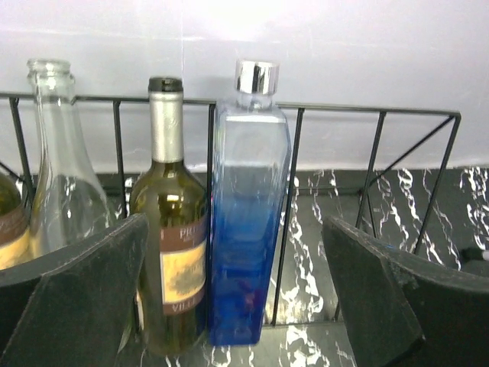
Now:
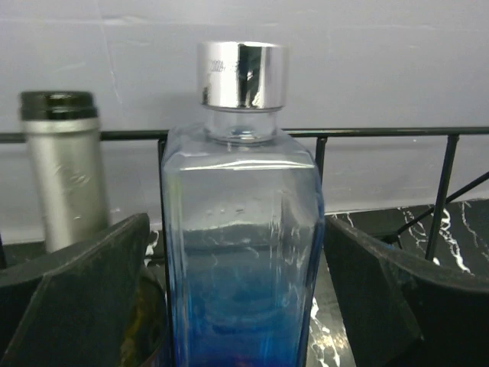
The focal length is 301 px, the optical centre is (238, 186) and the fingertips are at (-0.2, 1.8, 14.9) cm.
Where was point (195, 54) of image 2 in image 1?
[233, 63]
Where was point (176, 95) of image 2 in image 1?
[216, 79]
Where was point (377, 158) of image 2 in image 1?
[351, 128]
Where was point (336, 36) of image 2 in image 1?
[316, 47]
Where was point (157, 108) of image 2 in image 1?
[205, 85]
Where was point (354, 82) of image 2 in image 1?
[328, 75]
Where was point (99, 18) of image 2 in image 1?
[181, 36]
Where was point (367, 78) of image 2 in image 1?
[337, 73]
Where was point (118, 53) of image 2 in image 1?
[187, 54]
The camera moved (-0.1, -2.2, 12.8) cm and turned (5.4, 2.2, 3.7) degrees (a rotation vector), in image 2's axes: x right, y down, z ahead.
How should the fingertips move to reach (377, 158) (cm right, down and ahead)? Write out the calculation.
Match in image 1: (351, 128)
Lens distortion: small
Without the rotation = (351, 128) rotated by (-5.4, -2.2, -3.7) degrees = (334, 151)
Shift in x = 334 - 377 = -43 px
Pixels from centre = 334 - 238 = 96 px
Depth = (focal length * move right - pixels from centre * move ahead) / shift = (301 * (-0.1) - 96 * 12.8) / (-43) = (-30.1 - 1228.8) / (-43) = -1258.9 / (-43) = 29.3 cm
Right of the camera = (x - centre x) * depth / focal length = (377 - 238) * 29.3 / 301 = 13.5 cm
Down from the camera = (y - centre y) * depth / focal length = (158 - 186) * 29.3 / 301 = -2.7 cm
Offset = (right, down, depth) - fingertips = (13.5, -2.7, 29.3) - (-0.2, 1.8, 14.9) = (13.7, -4.5, 14.4) cm
Is that point where the fingertips would close? no
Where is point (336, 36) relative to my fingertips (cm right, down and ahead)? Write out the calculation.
Match in image 1: (316, 47)
Lens distortion: small
Without the rotation = (316, 47) rotated by (-5.4, -2.2, -3.7) degrees = (293, 77)
Shift in x = 293 - 336 = -43 px
Pixels from centre = 293 - 238 = 55 px
Depth = (focal length * move right - pixels from centre * move ahead) / shift = (301 * (-0.1) - 55 * 12.8) / (-43) = (-30.1 - 704) / (-43) = -734.1 / (-43) = 17.1 cm
Right of the camera = (x - centre x) * depth / focal length = (336 - 238) * 17.1 / 301 = 5.6 cm
Down from the camera = (y - centre y) * depth / focal length = (36 - 186) * 17.1 / 301 = -8.5 cm
Offset = (right, down, depth) - fingertips = (5.6, -8.5, 17.1) - (-0.2, 1.8, 14.9) = (5.8, -10.3, 2.2) cm
Is that point where the fingertips would close? no
